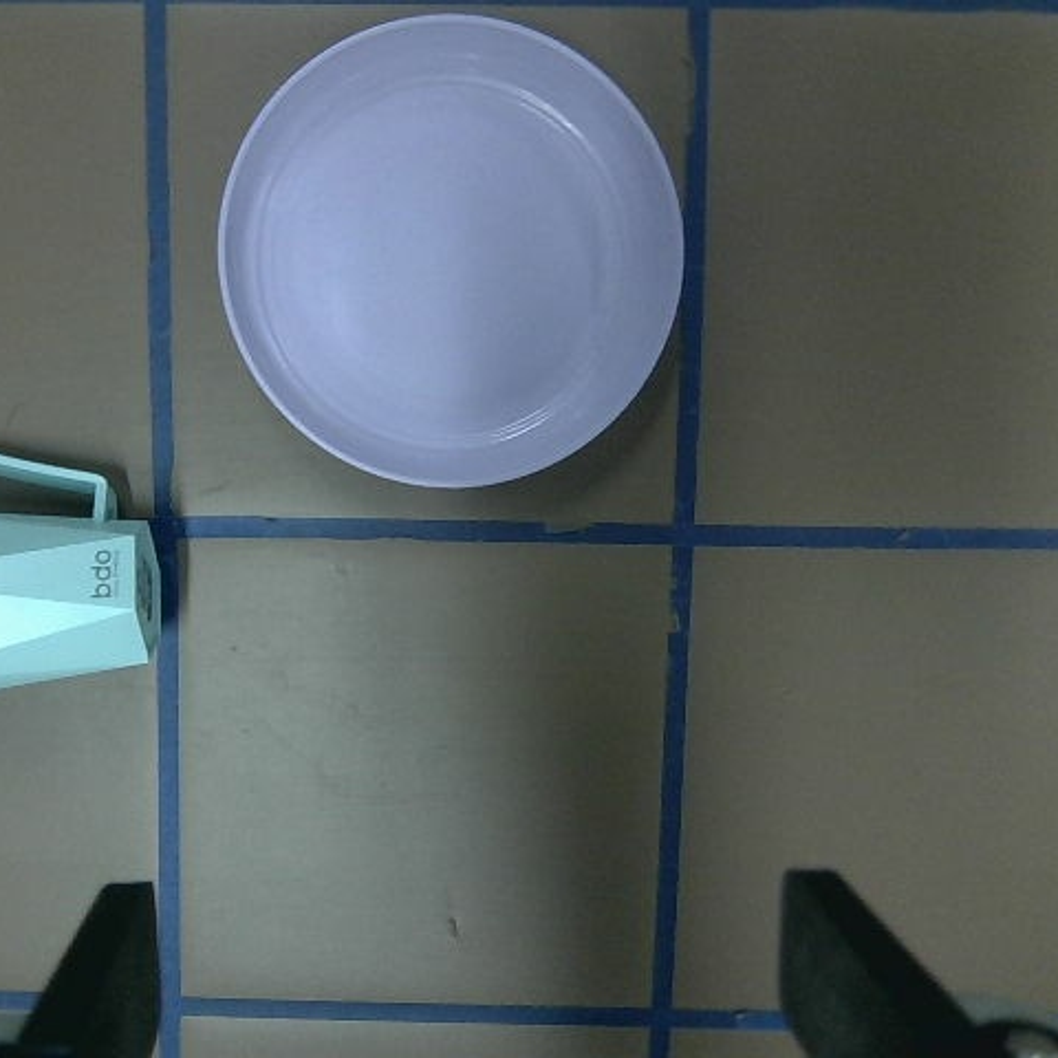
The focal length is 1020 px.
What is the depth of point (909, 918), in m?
0.496
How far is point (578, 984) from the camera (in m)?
0.503
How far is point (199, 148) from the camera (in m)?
0.462
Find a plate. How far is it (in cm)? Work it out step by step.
Location: (452, 252)
Edge pixels: (219, 251), (682, 251)
Apparent size = 682 - 219 = 463 px
Physical size ≈ 19.9 cm
Distance = focal length × physical size / apparent size = 1020 × 19.9 / 463 = 43.8 cm
